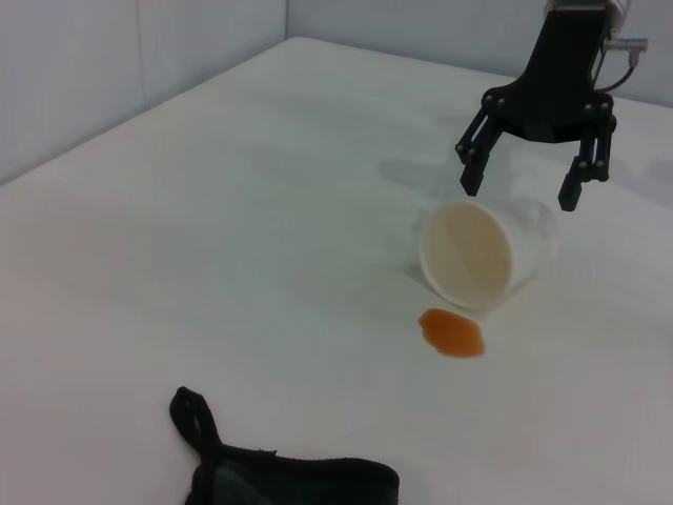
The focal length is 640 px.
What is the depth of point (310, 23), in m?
0.926
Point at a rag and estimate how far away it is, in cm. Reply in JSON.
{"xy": [285, 479], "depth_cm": 28.1}
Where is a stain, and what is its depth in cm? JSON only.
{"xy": [452, 332], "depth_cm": 39.9}
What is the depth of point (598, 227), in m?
0.539
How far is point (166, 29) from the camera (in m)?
0.646
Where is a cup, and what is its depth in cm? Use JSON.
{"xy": [478, 254], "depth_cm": 42.1}
